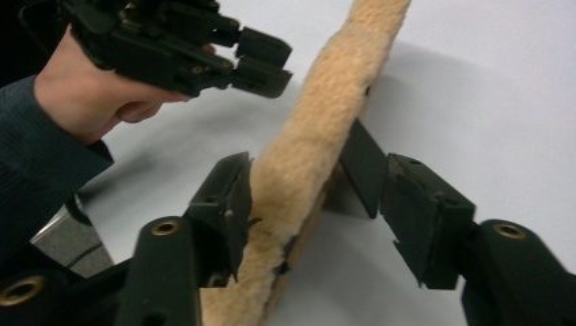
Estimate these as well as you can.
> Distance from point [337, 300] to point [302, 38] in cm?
30.9
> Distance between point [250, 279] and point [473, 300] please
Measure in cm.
7.2
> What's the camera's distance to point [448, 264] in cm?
7.4
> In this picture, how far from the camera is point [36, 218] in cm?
23.3
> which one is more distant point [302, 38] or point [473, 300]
point [302, 38]
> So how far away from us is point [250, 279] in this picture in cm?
11.0
